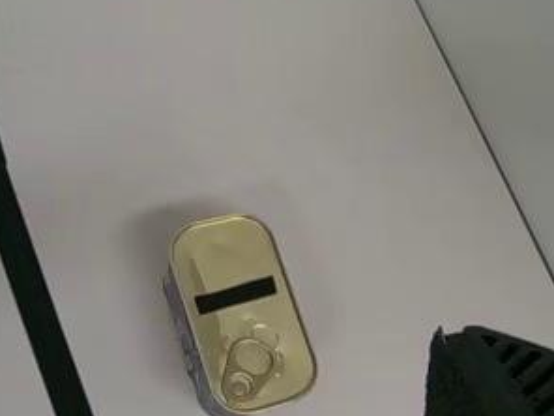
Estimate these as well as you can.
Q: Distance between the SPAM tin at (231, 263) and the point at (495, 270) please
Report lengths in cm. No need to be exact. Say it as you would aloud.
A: nineteen centimetres
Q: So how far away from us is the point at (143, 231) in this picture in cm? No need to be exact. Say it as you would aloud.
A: forty-two centimetres
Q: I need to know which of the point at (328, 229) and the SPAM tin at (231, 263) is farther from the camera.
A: the point at (328, 229)
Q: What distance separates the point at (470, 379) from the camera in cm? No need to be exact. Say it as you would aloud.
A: ten centimetres
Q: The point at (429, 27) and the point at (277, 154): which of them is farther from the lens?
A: the point at (429, 27)
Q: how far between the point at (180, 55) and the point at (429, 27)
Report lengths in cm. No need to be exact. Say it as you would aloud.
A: eighteen centimetres
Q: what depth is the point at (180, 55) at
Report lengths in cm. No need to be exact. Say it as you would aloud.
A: forty-seven centimetres
